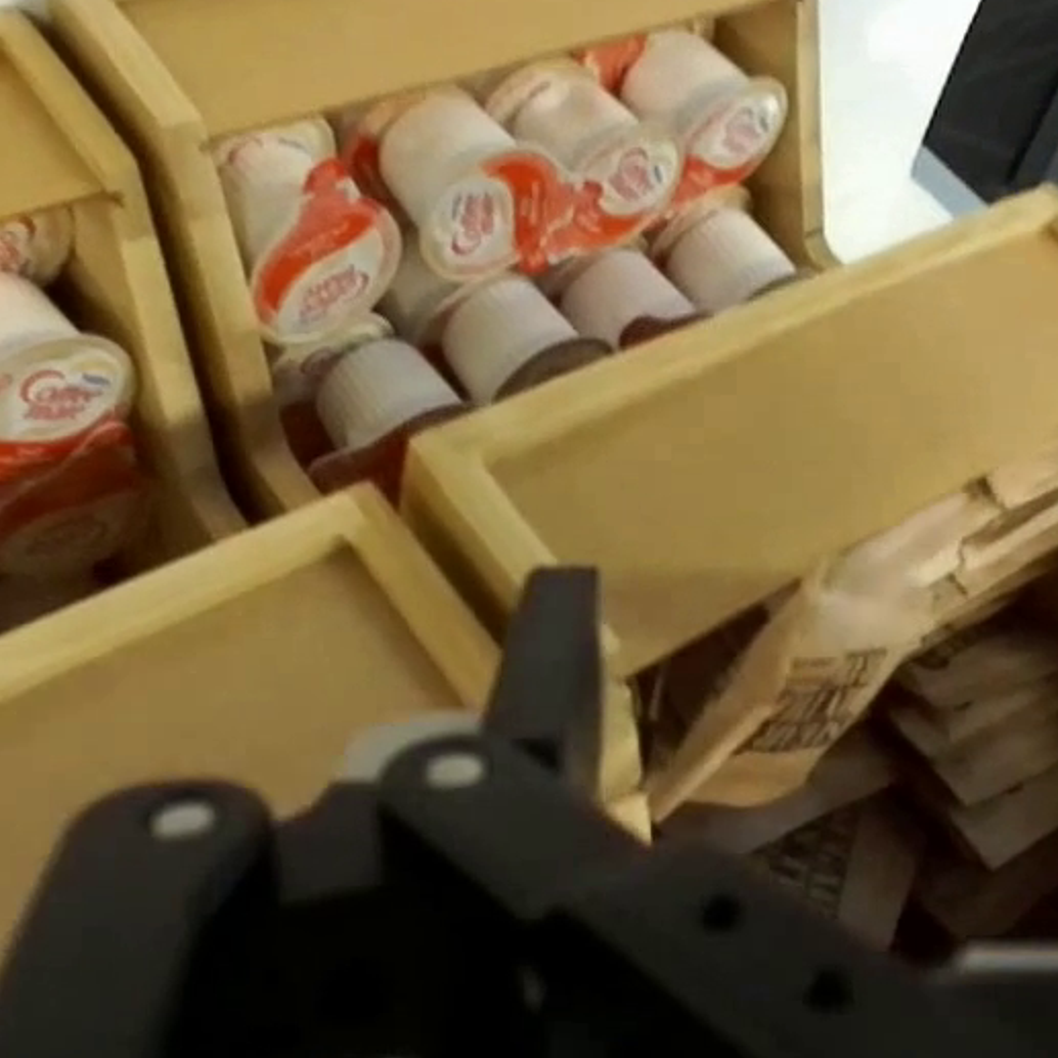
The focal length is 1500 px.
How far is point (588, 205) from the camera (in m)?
0.338
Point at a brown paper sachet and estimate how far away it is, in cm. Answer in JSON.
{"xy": [844, 627], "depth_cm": 25.7}
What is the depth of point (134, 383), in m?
0.288
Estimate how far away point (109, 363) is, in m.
0.279
